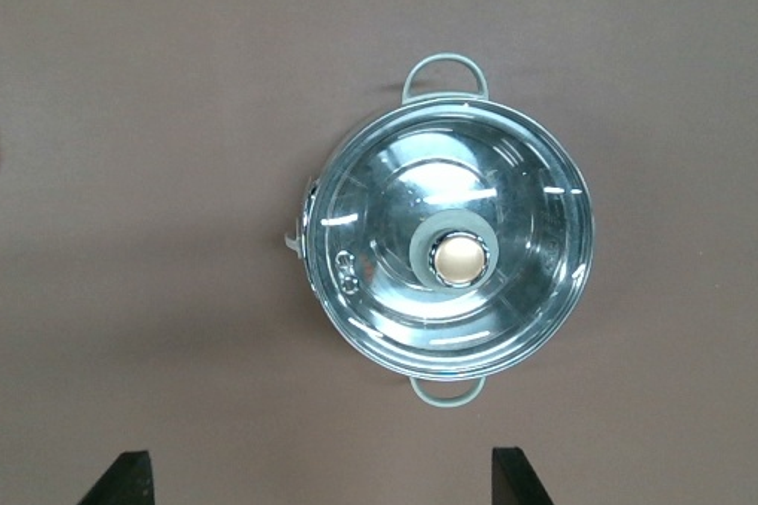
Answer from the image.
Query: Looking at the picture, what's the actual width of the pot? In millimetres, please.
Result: 245 mm
